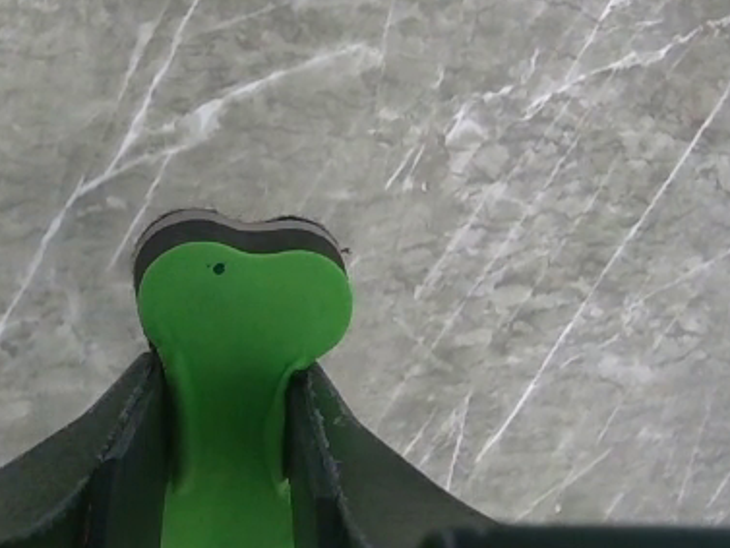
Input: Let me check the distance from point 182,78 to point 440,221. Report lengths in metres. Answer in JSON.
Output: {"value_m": 0.156}
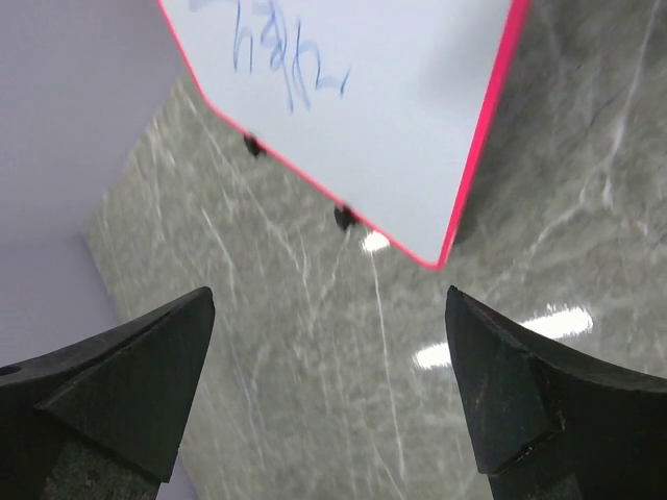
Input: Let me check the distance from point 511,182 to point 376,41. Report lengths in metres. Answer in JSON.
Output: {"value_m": 0.175}
